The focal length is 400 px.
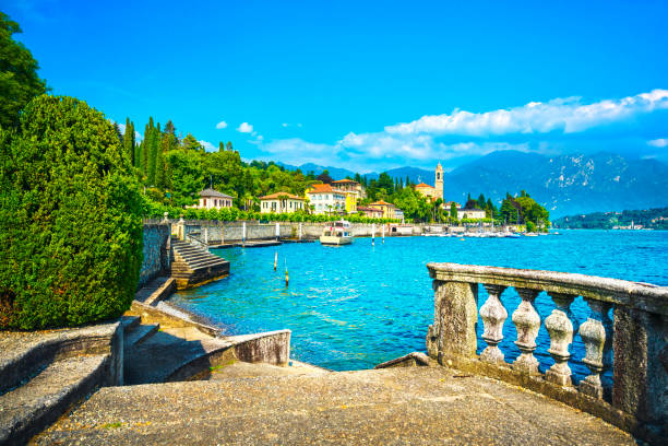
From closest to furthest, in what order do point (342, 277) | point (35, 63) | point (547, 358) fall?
1. point (547, 358)
2. point (35, 63)
3. point (342, 277)

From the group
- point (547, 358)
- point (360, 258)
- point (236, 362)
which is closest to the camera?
point (236, 362)

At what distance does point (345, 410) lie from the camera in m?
3.58

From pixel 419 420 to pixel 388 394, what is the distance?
0.67 meters

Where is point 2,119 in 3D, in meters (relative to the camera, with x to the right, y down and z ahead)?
(-18.34, -5.71, 22.36)

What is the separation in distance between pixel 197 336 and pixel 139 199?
6.01 m

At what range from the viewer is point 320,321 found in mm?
19891

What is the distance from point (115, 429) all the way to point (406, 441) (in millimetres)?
2273

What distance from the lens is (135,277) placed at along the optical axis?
17.9 ft

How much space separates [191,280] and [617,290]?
1102 inches

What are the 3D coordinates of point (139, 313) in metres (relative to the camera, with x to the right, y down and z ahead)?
(-6.20, 2.86, 12.84)

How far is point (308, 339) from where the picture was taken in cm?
1670

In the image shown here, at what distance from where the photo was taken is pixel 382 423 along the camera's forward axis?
10.9ft

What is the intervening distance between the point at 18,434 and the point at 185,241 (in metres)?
33.8

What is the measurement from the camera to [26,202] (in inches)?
180

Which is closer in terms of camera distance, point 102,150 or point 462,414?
point 462,414

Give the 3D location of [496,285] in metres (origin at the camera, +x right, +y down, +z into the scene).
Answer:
(1.75, 0.68, 4.36)

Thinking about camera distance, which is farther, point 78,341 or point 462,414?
point 78,341

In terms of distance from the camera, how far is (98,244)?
4.80m

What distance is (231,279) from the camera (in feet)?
108

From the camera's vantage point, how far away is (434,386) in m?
4.21

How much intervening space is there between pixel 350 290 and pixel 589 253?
64.0 metres
